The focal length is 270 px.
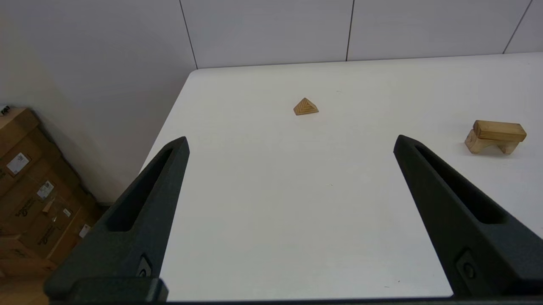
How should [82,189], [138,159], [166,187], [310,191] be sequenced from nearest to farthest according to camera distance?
[166,187]
[310,191]
[138,159]
[82,189]

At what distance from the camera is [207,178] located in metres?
0.438

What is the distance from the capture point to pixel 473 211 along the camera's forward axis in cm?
8.7

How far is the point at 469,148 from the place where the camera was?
450mm

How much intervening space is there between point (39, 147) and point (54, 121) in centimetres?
10.6

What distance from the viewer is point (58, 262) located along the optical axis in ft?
3.388

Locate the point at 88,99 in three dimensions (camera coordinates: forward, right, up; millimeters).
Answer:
(819, -565, 172)

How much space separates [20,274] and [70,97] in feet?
2.607

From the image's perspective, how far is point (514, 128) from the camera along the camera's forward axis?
1.356 ft

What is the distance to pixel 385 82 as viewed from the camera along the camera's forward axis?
631mm

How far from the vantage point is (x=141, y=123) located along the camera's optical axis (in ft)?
2.878

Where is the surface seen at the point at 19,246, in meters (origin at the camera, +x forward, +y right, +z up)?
(0.908, -0.855, -0.303)

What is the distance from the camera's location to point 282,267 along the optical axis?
32.6cm

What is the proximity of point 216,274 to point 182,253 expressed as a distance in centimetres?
5.6

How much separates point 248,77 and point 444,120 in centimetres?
44.3

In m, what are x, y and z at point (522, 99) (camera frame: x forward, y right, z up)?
(0.553, 0.502, 0.115)

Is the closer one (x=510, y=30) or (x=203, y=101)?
(x=203, y=101)

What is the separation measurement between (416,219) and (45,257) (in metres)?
1.221

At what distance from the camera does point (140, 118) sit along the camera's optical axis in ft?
2.833

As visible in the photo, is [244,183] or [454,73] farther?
[454,73]

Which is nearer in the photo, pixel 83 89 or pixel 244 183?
pixel 244 183

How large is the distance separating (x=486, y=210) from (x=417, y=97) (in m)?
0.572

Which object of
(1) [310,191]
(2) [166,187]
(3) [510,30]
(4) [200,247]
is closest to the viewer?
(2) [166,187]
